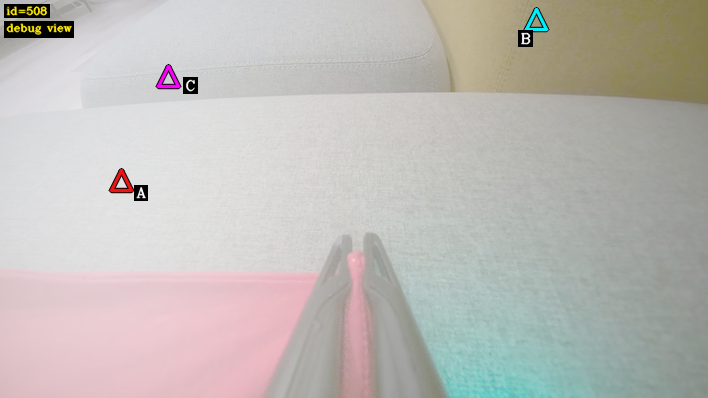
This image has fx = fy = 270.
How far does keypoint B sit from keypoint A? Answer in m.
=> 0.368 m
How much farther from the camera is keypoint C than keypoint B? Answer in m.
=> 0.098 m
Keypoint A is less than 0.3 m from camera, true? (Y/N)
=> Y
